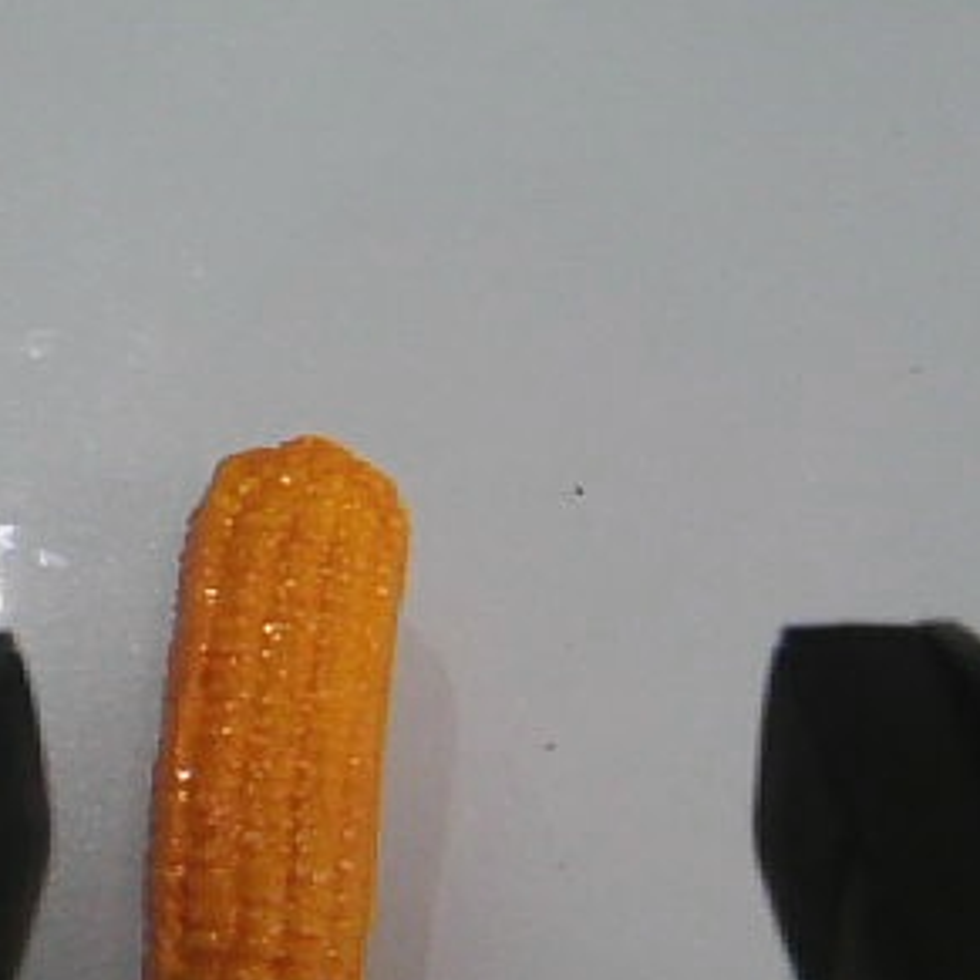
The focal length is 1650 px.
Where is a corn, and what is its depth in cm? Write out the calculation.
Location: (260, 884)
Edge pixels: (157, 786), (378, 807)
Size in pixels = sqrt((378 - 157)**2 + (807 - 786)**2) = 222 px
Actual size ~ 4.0 cm
Depth = focal length * actual size / size in pixels = 1650 * 4.0 / 222 = 29.7 cm
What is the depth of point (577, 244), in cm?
43.3
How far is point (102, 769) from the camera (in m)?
0.335
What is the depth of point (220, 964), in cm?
27.7
